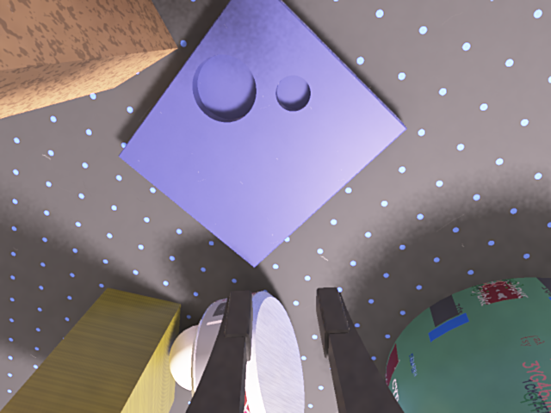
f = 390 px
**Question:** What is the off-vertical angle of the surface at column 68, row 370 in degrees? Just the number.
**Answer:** 0

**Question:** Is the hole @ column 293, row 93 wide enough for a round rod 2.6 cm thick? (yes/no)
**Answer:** No

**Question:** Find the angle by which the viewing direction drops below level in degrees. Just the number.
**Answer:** 64

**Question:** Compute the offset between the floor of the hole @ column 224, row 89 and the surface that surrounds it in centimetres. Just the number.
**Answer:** 0.8

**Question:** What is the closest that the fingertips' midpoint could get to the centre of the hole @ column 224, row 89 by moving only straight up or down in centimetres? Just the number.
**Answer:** 5.9

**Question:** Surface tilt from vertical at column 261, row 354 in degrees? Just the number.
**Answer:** 0

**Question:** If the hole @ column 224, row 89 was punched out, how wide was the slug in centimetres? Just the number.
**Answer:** 3.1

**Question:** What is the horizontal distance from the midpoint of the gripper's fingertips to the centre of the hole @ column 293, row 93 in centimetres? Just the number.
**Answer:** 4.3

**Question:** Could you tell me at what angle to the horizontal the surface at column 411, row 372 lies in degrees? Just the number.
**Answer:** 87

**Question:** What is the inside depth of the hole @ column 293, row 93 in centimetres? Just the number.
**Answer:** 0.6

